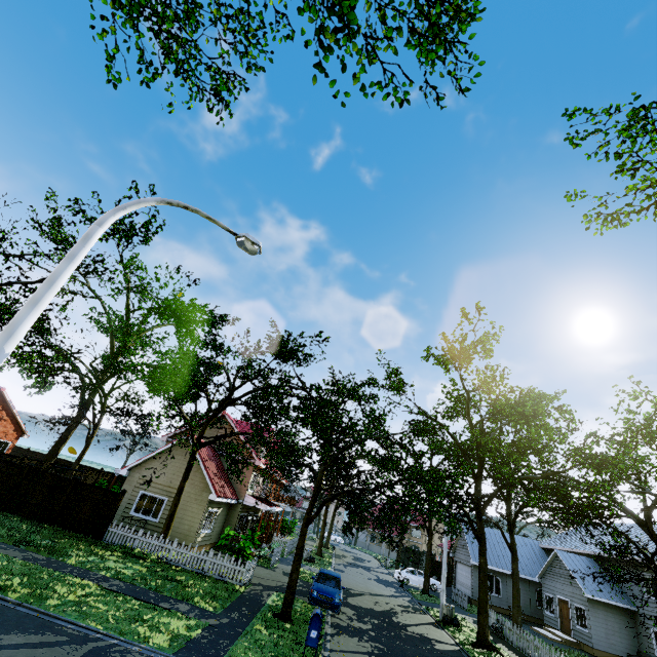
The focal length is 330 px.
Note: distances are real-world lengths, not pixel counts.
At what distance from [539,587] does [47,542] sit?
38.3 metres

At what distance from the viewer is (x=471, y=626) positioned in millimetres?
21609

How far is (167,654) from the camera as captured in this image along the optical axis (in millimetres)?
8875

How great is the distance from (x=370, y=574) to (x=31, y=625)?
108 feet

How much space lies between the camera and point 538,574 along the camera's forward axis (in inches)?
1138

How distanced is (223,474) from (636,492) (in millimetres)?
24277

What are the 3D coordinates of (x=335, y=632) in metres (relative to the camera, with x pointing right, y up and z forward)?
(0.29, -13.07, 14.11)

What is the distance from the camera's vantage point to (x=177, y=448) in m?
23.1

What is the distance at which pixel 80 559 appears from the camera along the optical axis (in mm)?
13938

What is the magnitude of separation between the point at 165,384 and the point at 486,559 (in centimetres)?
2067

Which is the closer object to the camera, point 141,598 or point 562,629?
point 141,598

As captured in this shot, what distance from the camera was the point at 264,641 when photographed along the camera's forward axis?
11289 mm

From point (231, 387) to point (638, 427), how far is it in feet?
68.4

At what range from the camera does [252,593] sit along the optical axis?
52.2 feet

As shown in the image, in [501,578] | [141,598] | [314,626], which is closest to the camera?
[314,626]

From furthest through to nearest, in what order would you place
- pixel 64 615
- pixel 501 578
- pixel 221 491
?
pixel 501 578 → pixel 221 491 → pixel 64 615

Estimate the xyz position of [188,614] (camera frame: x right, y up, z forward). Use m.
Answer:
(-4.95, -10.10, 11.61)

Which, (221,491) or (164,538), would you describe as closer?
(164,538)

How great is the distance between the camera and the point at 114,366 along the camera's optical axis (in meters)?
28.0

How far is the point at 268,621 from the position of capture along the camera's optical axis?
1310 cm

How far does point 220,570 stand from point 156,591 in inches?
229

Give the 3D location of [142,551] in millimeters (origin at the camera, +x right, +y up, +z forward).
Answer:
(-9509, -11395, 16766)

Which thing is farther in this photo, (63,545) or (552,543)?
(552,543)
